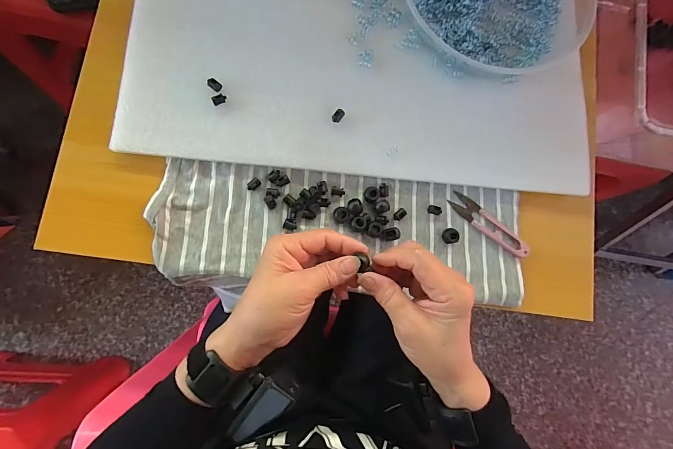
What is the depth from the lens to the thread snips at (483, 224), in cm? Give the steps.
Edges: (452, 192), (528, 252)
Physical span across the line of sight ~ 10.9 cm
Span in the image = sqrt((528 - 452)**2 + (252 - 192)**2) = 97 px
Focal length ~ 350 px
Depth = focal length * physical span / span in the image = 350 * 10.9 / 97 = 39.3 cm
